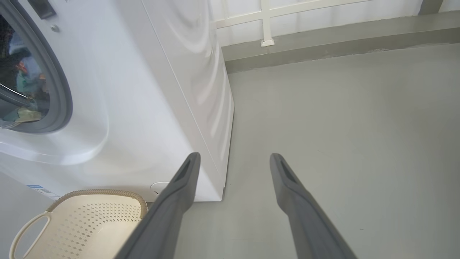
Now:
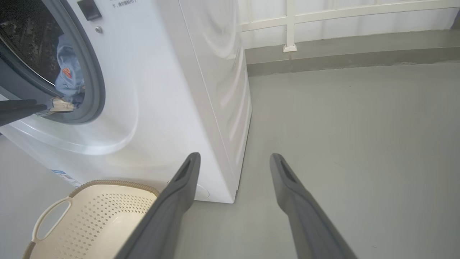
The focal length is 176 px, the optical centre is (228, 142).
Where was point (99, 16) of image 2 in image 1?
[53, 14]
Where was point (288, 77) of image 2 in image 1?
[268, 71]
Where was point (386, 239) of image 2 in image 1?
[372, 220]
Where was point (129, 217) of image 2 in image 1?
[115, 227]
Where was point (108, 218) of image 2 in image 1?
[93, 229]
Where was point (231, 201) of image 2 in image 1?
[219, 199]
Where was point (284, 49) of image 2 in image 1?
[262, 44]
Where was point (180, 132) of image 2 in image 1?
[155, 132]
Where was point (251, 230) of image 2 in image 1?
[241, 226]
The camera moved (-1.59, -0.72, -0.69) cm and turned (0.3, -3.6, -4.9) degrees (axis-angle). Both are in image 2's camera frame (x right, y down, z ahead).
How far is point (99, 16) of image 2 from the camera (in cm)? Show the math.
Match in image 1: (53, 14)
Lens distortion: too large to triangulate
Depth by eye ~ 21.0 cm
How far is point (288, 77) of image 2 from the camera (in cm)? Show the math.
Match in image 1: (268, 71)
Lens distortion: small
Corrected for the turn = (268, 71) rotated by (-0.3, 3.6, 4.9) degrees = (286, 75)
Disparity in x = 286 - 288 = -2 px, too small to triangulate
Depth by eye ~ 96.7 cm
